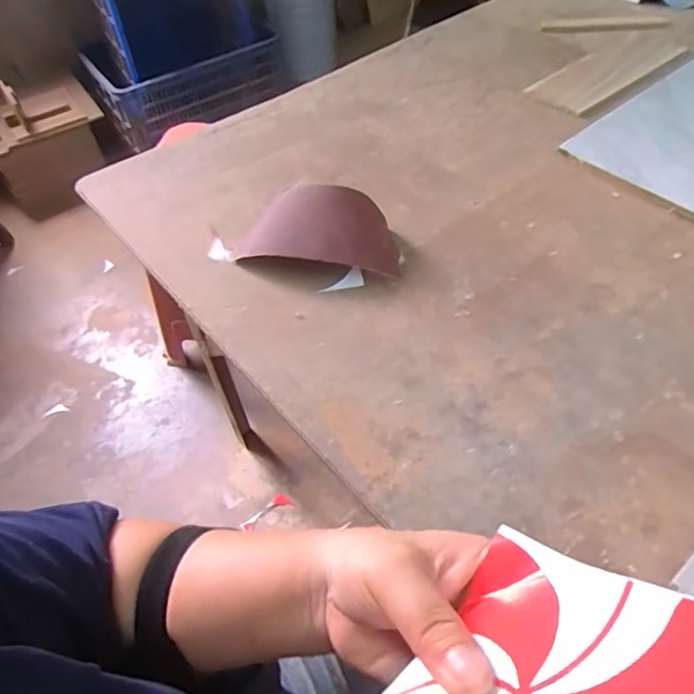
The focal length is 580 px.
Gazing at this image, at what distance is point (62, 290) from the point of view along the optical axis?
174.1 cm

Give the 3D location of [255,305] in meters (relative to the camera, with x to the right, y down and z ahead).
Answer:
(-0.099, -0.045, 0.630)

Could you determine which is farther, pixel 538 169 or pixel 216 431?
pixel 216 431

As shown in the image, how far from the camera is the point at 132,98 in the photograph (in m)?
1.799

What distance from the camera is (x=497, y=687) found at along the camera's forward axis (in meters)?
0.183

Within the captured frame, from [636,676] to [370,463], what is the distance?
0.346m

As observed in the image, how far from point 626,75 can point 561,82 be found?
96 mm

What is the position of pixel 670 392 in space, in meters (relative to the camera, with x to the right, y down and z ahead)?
(0.298, 0.042, 0.536)

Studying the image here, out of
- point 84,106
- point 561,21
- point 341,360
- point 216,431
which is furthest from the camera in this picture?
point 84,106

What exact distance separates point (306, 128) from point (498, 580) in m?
0.758

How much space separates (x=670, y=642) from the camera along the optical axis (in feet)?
0.538

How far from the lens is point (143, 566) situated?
1.058 feet

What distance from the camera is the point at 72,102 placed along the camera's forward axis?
1.929m

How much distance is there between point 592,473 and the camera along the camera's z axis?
1.611 ft

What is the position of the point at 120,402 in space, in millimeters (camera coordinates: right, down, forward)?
(-540, 132, 1384)

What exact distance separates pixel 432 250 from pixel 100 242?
1.381 m

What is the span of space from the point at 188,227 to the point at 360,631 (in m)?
0.605

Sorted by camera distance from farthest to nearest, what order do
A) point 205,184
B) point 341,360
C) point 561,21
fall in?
point 561,21 > point 205,184 > point 341,360

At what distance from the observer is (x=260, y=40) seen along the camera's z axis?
1.900m

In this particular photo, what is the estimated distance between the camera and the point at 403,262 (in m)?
0.658

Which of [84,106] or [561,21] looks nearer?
[561,21]

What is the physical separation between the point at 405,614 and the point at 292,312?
44.3cm

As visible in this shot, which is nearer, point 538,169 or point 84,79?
point 538,169
